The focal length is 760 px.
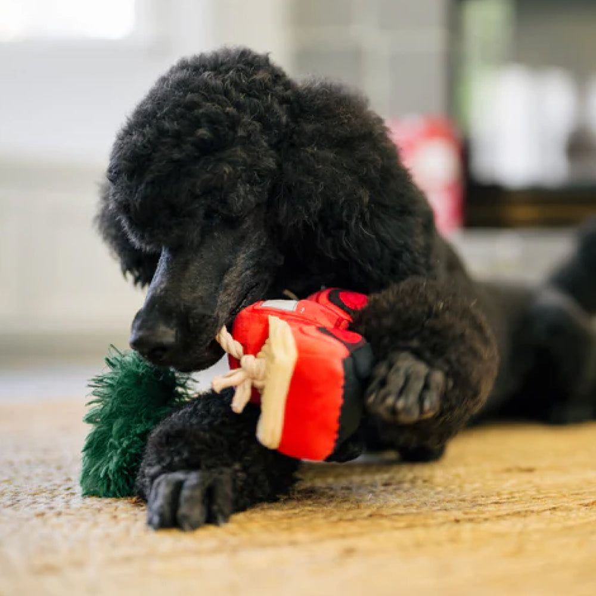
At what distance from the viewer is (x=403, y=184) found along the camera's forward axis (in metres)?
0.87

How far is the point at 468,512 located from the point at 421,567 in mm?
187

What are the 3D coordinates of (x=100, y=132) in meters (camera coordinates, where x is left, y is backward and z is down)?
(0.89, -3.43, -0.75)

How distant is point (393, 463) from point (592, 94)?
2.76 m

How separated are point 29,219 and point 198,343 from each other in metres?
2.70

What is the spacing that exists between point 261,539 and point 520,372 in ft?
2.79

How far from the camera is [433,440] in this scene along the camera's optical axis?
0.72 meters

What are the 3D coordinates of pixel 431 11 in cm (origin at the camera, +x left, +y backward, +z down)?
(-56, -318, -120)

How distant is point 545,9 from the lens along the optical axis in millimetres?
3236

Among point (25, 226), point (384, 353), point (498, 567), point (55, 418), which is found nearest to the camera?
point (498, 567)

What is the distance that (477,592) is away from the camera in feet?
1.78

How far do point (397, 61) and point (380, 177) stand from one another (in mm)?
2535

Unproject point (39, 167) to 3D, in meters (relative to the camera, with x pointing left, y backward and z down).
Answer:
(1.09, -3.19, -0.55)

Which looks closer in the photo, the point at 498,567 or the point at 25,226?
the point at 498,567

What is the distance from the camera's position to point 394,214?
848mm

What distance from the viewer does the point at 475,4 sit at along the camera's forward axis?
3250 millimetres

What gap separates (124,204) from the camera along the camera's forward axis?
0.75 metres

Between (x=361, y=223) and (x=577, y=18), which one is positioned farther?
(x=577, y=18)

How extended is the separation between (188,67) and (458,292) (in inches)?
14.9

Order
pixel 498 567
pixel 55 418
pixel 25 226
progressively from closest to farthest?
pixel 498 567 → pixel 55 418 → pixel 25 226

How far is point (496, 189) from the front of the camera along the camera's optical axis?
3.28 meters

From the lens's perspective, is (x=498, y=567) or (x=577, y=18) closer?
(x=498, y=567)

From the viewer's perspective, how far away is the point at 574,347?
4.57 ft
